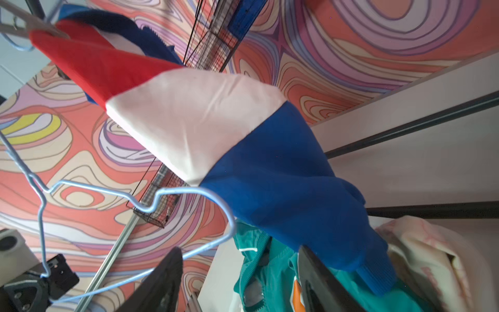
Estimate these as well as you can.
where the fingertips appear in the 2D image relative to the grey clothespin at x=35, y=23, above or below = below
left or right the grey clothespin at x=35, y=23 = left
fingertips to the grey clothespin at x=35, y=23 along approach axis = 117 millimeters
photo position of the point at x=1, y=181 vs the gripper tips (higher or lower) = higher
